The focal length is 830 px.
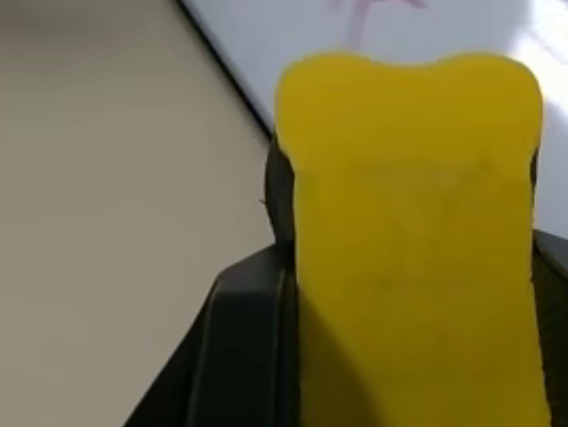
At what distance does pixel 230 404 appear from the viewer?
0.07m

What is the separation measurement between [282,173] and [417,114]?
0.02 meters

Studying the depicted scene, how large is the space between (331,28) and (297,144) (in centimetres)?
15.6

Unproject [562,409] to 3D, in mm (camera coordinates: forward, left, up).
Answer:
(79, -27, -19)

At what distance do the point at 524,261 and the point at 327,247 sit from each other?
0.069ft

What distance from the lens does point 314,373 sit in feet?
0.27

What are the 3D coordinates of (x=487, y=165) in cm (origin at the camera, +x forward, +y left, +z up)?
(9.1, -2.2, 0.5)

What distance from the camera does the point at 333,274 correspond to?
0.283 ft

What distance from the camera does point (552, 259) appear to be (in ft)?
0.28

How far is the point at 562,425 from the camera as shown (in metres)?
0.08

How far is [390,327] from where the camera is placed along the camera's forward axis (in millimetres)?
84

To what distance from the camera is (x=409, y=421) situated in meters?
0.08

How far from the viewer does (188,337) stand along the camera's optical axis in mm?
78

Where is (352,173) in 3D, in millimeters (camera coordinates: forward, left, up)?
(90, -8, 4)

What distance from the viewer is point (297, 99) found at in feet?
0.31

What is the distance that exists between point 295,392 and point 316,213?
0.066 feet
